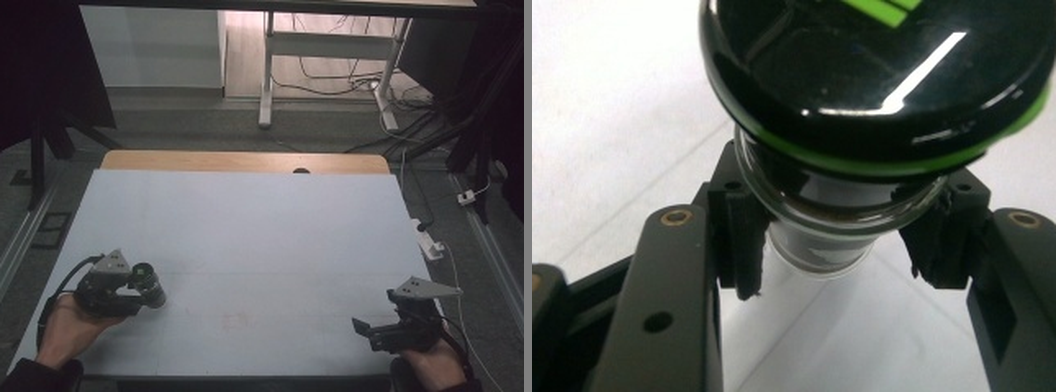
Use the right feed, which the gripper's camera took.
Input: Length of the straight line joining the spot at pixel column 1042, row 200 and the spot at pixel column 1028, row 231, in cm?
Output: My estimate is 14.4 cm.
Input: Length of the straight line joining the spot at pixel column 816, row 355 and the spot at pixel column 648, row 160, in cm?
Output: My estimate is 12.1 cm.
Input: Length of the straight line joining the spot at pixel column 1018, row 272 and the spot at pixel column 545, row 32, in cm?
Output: My estimate is 25.1 cm.
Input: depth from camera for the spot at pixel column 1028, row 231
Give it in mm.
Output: I'd estimate 66 mm.
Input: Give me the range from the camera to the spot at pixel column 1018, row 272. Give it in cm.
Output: 5.8 cm or so.
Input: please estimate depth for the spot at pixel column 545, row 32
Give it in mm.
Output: I'd estimate 203 mm.
